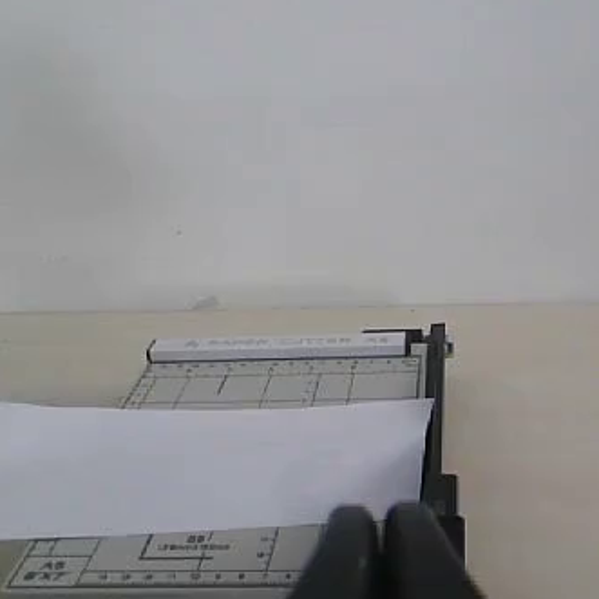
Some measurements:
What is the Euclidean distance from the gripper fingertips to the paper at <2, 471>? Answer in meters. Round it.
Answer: 0.38 meters
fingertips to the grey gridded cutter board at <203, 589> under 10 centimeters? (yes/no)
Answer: No
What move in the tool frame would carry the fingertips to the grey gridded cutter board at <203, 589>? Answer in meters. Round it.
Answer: Left by 0.07 meters / down by 0.16 meters / forward by 0.21 meters
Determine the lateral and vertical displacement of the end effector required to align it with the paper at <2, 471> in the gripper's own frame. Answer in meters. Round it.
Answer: Left by 0.19 meters / down by 0.15 meters
